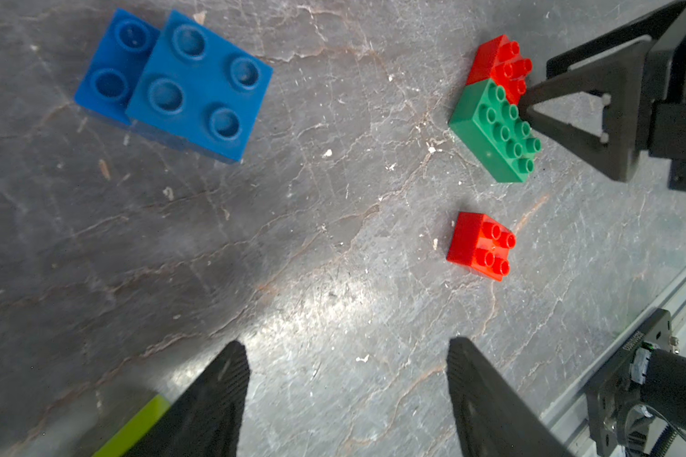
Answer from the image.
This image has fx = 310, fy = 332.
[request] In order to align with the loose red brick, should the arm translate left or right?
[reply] Right
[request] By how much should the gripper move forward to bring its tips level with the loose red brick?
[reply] 85 mm
